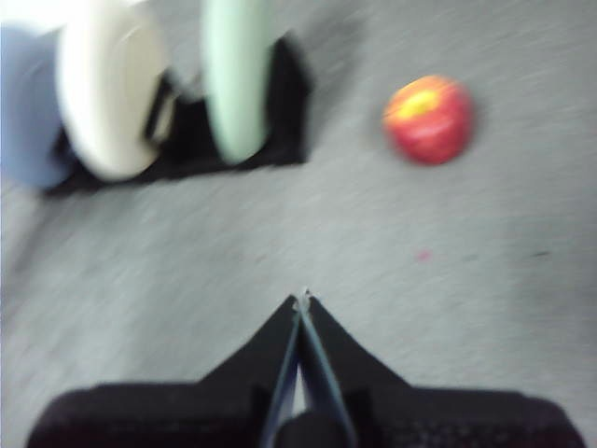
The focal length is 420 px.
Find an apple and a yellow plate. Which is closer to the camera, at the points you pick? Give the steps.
Apple: at (428, 119), depth ≈ 35.5 cm
Yellow plate: at (106, 92), depth ≈ 39.1 cm
Comparison: 35.5 < 39.1
Answer: apple
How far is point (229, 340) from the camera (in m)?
0.396
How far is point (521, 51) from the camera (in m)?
0.425
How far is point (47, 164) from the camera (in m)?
0.510
